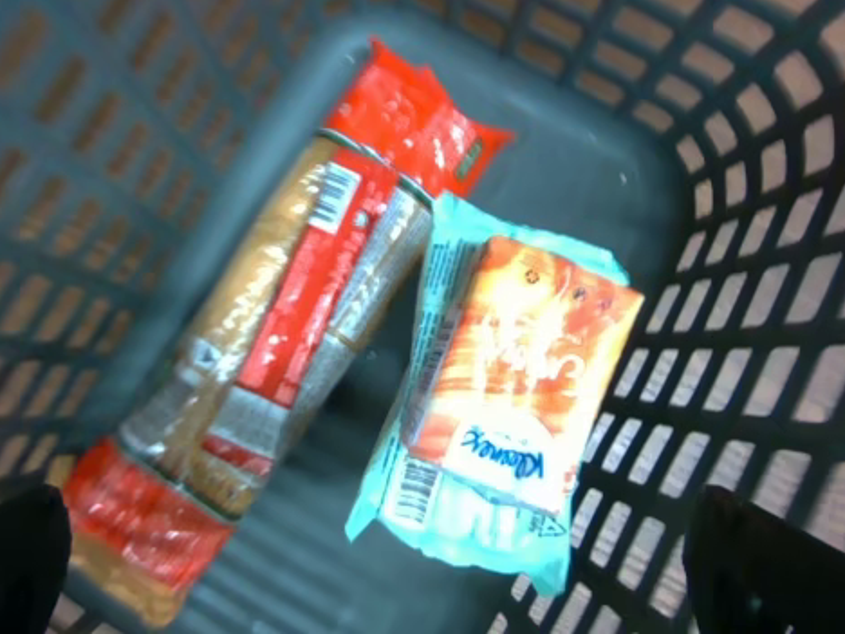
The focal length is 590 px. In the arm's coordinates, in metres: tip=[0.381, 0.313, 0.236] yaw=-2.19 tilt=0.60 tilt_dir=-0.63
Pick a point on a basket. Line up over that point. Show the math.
Basket: at (51, 130)
Going straight down, the gripper lands at: (363, 432)
Offset right in the image ≈ -0.107 m
Offset up in the image ≈ 0.108 m
Image right, in the arm's axes = (cos(yaw), sin(yaw)) = (cos(-2.19), sin(-2.19)) = (-0.580, -0.814)
Image up, in the arm's axes = (-sin(yaw), cos(yaw)) = (0.814, -0.580)
Move = offset right × image right + offset up × image up = -0.107 × (-0.580, -0.814) + 0.108 × (0.814, -0.580) = (0.150, 0.024) m
Target = tip + move = (0.381, 0.313) + (0.150, 0.024) = (0.531, 0.337) m
Length of the move = √(0.150² + 0.024²) = 0.152 m
Lined up before the move (within 0.02 m)? 0.152 ≥ 0.02, so no
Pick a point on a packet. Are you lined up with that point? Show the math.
Packet: at (468, 528)
Going straight down, the gripper lands at: (363, 432)
Offset right in the image ≈ 0.036 m
Offset up in the image ≈ -0.025 m
Image right, in the arm's axes = (cos(yaw), sin(yaw)) = (cos(-2.19), sin(-2.19)) = (-0.580, -0.814)
Image up, in the arm's axes = (-sin(yaw), cos(yaw)) = (0.814, -0.580)
Move = offset right × image right + offset up × image up = 0.036 × (-0.580, -0.814) + (-0.025) × (0.814, -0.580) = (-0.041, -0.015) m
Target = tip + move = (0.381, 0.313) + (-0.041, -0.015) = (0.340, 0.298) m
Length of the move = √((-0.041)² + (-0.015)²) = 0.044 m
Lined up (within 0.02 m)? 0.044 ≥ 0.02, so no
